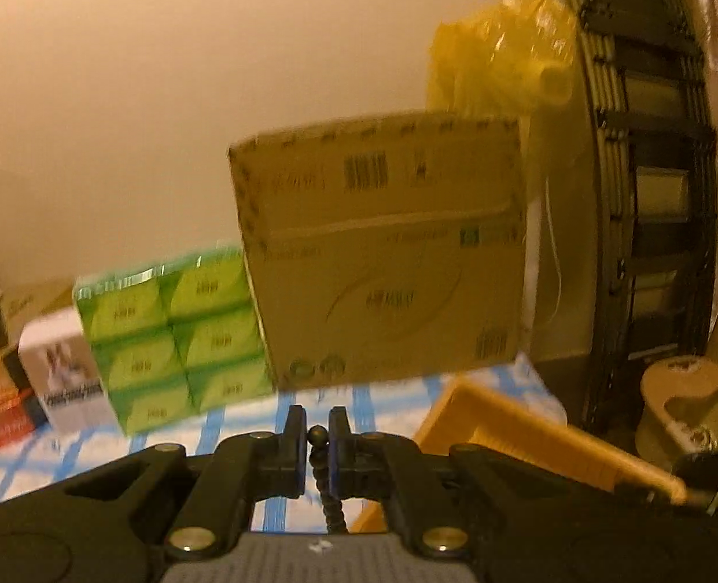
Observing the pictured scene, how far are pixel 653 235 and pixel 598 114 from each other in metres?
0.355

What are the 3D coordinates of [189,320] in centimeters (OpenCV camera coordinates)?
(-24.6, 4.1, 59.4)

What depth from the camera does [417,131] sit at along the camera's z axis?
52.3 cm

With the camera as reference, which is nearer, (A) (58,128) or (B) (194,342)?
(B) (194,342)

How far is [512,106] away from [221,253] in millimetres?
603

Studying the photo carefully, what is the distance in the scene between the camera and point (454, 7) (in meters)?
0.905

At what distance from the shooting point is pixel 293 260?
58.7 centimetres

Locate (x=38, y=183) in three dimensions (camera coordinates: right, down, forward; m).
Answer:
(-0.920, -0.331, 0.971)

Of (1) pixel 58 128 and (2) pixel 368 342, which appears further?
(1) pixel 58 128

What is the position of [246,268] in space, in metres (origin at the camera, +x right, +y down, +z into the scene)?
(-0.162, -0.035, 0.608)

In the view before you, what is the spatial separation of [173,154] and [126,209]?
20.7 cm

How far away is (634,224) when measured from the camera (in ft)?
3.074

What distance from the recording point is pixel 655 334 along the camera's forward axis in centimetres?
104.9

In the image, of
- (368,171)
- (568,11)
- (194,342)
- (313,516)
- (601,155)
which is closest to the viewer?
(313,516)

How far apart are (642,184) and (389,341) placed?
0.838 m

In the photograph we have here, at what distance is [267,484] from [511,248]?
0.572 meters

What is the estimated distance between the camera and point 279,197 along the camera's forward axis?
1.803ft

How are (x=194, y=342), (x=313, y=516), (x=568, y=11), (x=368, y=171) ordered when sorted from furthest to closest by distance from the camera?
(x=568, y=11)
(x=194, y=342)
(x=368, y=171)
(x=313, y=516)

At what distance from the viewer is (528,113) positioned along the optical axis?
756 millimetres

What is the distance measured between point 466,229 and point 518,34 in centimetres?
48.9

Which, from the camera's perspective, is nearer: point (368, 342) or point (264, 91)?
point (368, 342)

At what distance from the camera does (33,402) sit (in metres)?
0.573

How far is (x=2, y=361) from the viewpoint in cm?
52.2
